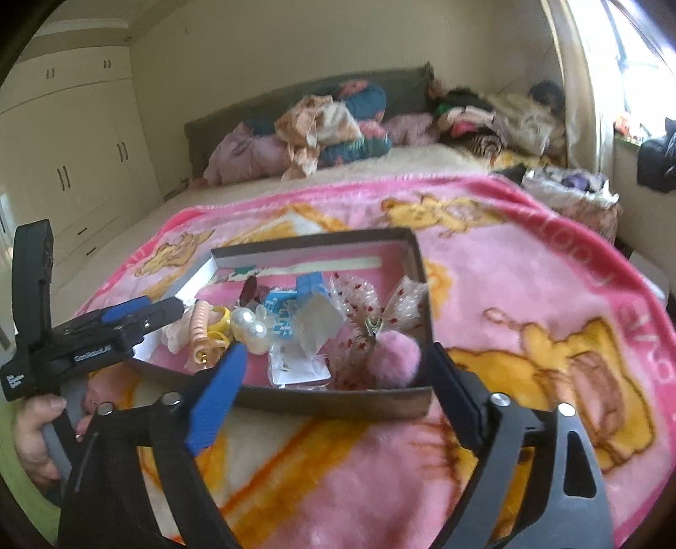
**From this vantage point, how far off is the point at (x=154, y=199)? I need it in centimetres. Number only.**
232.4

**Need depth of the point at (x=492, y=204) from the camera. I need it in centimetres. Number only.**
40.5

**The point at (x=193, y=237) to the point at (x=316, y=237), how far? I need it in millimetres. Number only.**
404

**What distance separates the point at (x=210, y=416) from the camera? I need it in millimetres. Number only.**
72

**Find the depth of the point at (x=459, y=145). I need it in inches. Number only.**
49.3

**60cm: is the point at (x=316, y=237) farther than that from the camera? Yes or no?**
no

